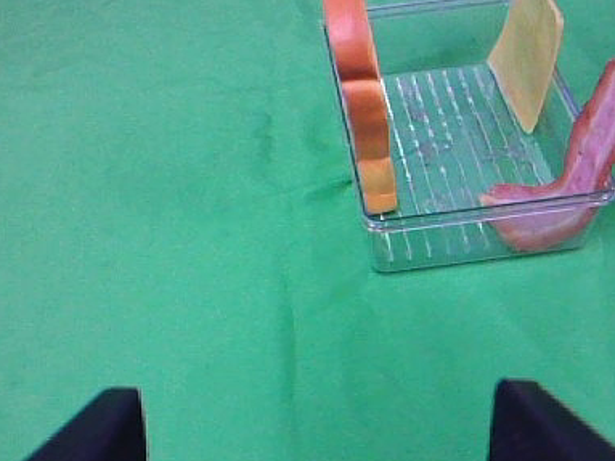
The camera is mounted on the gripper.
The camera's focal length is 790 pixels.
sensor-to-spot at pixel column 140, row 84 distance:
0.570m
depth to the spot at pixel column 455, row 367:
0.403m
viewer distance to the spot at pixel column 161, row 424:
0.393m
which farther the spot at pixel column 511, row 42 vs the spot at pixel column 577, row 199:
the spot at pixel column 511, row 42
